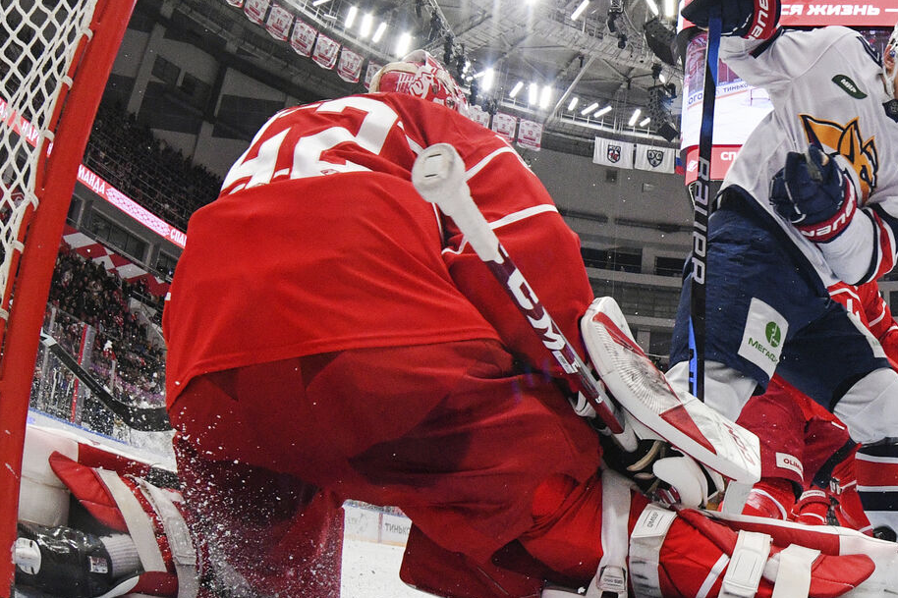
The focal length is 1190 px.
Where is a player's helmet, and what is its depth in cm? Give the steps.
Position in the image: (420, 81)
Opposite edges: (381, 69), (466, 94)
Apparent size = √((466 - 381)² + (94 - 69)²) = 89 px
Physical size ≈ 20.9 cm
Depth = focal length × physical size / apparent size = 1190 × 20.9 / 89 = 279.4 cm
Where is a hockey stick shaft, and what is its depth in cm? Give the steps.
Position in the image: (701, 216)
Opposite edges: (691, 393), (715, 12)
Apparent size = √((715 - 691)² + (393 - 12)²) = 382 px
Physical size ≈ 107.6 cm
Depth = focal length × physical size / apparent size = 1190 × 107.6 / 382 = 335.2 cm
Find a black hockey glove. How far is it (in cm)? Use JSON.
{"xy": [735, 6], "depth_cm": 339.3}
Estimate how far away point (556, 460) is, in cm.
225.1
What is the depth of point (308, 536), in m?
2.564
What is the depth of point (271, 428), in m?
2.219
